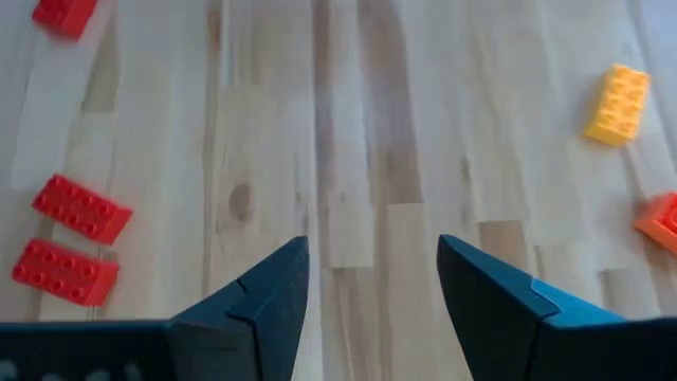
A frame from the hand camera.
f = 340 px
Q1. If this picture were rotated 90 degrees clockwise, which of the red studded block @ (71,204) or the shorter red block @ (65,20) would be further left? Format: JSON
A1. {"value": "the red studded block"}

Q2. Hooking the shorter red block @ (65,20) and towing it leftward across the picture would take it which way, away from the centre or toward the centre? Format: JSON
A2. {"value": "away from the centre"}

Q3. Moving a pointer leftward across the image, is the orange-red block @ (657,221) reached after the red studded block @ (71,204)? Format: JSON
A3. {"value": "no"}

Q4. Suppose the red studded block @ (71,204) and a cup placed at the exact middle of the image trade positions. Which way does the cup travel, left or right? Format: JSON
A4. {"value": "left"}

Q5. Tap the orange-red block @ (657,221) on its side nearest the shorter red block @ (65,20). Does it scoot right or left as the camera sees it? Format: JSON
A5. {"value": "right"}

Q6. If a banner gradually covered the image from the bottom up, which of the shorter red block @ (65,20) or the red studded block @ (71,204) would be hidden first? Format: JSON
A6. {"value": "the red studded block"}

